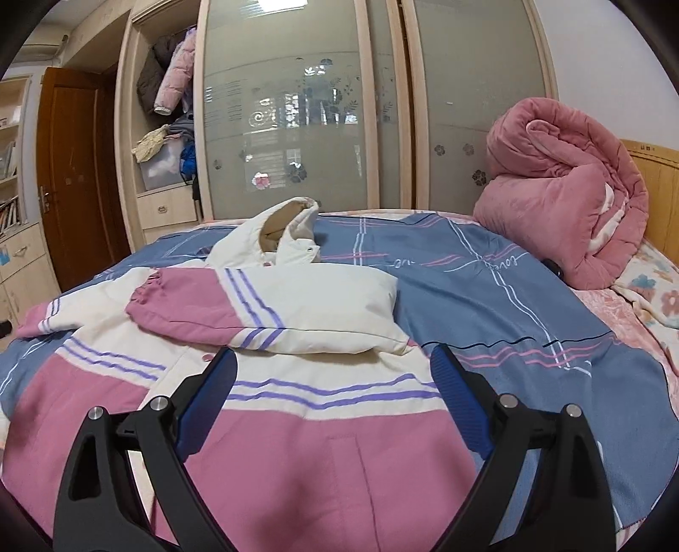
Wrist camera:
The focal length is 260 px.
I need to know if point 423,249 is closer than 82 centimeters to the camera. Answer: yes
At which pixel can you see the hood, and how far away, in centimeters? Answer: 279,229, 59 centimeters
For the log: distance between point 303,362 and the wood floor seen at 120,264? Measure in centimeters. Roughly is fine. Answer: not visible
How much distance separates the camera from point 339,342? Measure in centimeters. Roughly is fine. Answer: 27 centimeters
